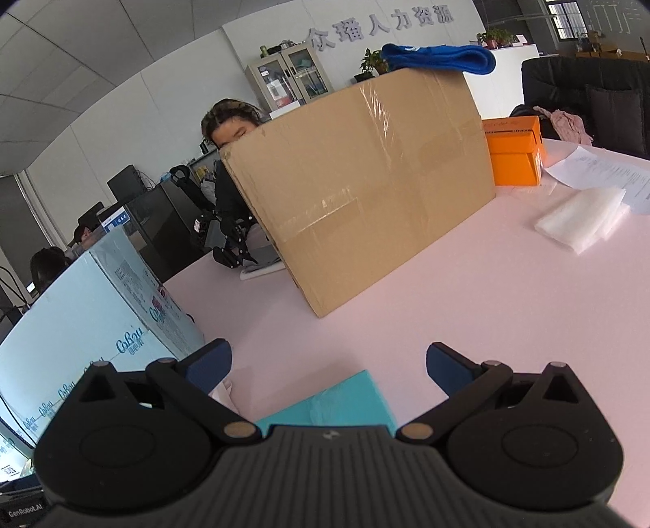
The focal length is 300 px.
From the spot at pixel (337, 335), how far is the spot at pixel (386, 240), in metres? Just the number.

0.155

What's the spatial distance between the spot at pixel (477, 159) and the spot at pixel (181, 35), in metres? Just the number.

3.740

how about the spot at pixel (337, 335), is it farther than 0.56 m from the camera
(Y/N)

N.

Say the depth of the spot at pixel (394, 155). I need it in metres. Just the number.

0.396

